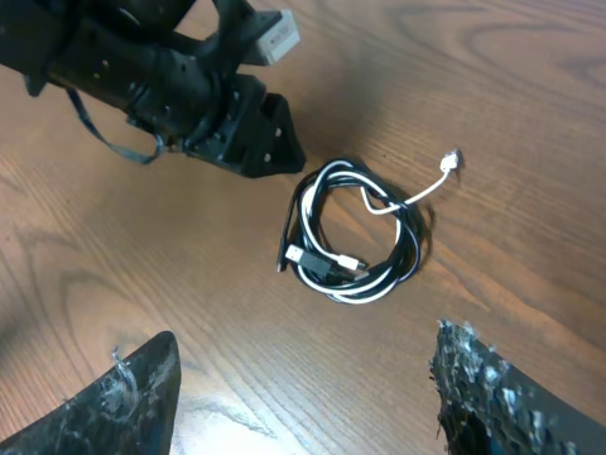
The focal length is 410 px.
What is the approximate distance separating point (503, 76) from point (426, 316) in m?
0.25

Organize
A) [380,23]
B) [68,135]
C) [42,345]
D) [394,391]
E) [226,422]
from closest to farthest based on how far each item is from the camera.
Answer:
[394,391] < [226,422] < [42,345] < [380,23] < [68,135]

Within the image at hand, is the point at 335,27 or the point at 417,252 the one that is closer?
the point at 417,252

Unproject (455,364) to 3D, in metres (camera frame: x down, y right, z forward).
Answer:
(0.029, 0.032, 0.087)

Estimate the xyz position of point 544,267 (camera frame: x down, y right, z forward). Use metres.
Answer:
(0.031, 0.189, 0.321)

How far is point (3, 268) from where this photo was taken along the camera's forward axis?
0.49 metres

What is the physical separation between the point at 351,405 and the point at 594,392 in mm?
169

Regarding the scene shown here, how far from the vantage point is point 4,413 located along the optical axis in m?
0.41

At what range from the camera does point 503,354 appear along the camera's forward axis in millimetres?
306

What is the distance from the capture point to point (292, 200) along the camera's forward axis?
0.41 m

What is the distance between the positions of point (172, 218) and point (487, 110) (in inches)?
13.28

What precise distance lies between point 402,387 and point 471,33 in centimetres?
35.8

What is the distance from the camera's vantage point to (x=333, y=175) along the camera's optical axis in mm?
386

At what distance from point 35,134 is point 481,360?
2.173 ft

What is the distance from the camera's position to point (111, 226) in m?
0.47

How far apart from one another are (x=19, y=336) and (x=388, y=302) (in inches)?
15.67

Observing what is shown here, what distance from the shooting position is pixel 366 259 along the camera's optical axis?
36.4 centimetres

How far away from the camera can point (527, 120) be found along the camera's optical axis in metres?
0.37

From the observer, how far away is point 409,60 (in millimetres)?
436

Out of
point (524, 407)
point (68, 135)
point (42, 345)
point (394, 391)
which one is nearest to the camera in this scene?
point (524, 407)

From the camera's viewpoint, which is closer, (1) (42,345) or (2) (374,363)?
(2) (374,363)

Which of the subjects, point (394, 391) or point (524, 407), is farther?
point (394, 391)

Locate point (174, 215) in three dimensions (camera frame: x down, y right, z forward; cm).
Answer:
(-1.3, -13.9, 44.4)
